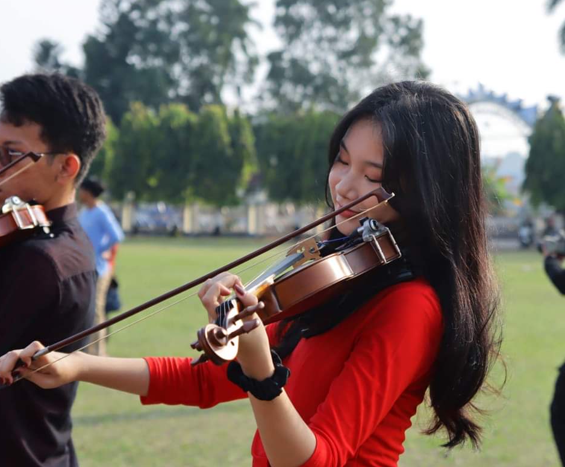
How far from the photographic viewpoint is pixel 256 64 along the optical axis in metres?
57.8

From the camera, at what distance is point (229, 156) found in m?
46.6

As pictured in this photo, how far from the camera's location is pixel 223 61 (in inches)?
2216

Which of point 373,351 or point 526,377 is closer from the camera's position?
point 373,351

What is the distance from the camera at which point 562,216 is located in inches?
1629

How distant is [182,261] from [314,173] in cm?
2209

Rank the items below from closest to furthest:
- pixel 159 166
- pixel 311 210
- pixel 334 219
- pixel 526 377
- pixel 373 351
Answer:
pixel 373 351 → pixel 334 219 → pixel 311 210 → pixel 526 377 → pixel 159 166

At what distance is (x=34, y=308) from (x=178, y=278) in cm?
1521

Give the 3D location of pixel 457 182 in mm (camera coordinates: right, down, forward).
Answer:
(402, -117, 1811)

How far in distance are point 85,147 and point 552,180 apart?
1530 inches

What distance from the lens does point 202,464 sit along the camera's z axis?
196 inches

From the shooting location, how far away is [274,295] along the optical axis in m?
1.64

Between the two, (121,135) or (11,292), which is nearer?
(11,292)

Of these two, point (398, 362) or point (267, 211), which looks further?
point (267, 211)

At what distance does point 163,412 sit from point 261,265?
4.45 meters

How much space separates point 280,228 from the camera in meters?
51.4

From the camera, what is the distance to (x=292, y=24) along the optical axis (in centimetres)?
5272

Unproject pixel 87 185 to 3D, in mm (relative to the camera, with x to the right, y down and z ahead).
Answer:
(-1988, -494, 8049)

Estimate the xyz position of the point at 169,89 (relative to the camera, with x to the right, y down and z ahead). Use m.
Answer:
(-8.36, -10.63, 58.52)

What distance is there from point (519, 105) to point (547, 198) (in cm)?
603

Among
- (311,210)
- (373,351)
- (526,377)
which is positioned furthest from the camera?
(526,377)

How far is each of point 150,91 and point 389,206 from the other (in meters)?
57.5

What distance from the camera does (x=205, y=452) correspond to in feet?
17.2
